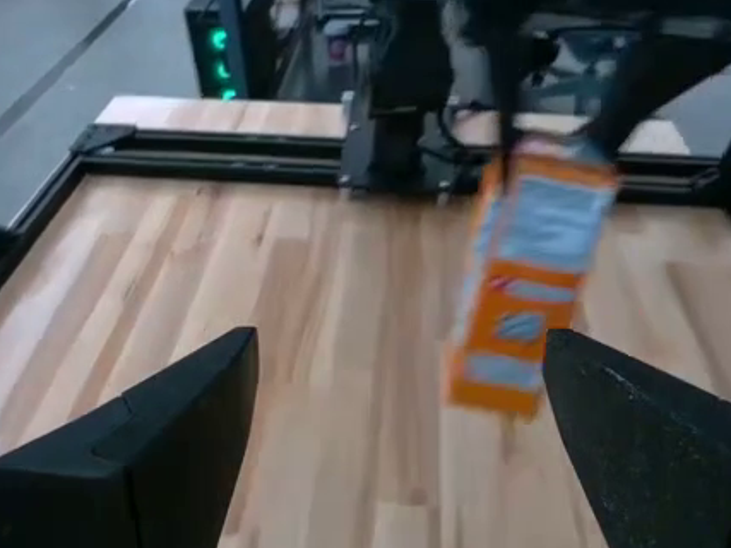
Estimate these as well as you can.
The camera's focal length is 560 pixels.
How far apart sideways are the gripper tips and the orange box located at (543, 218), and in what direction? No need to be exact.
6 centimetres to the right
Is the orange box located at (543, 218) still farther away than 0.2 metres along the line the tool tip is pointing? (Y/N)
N
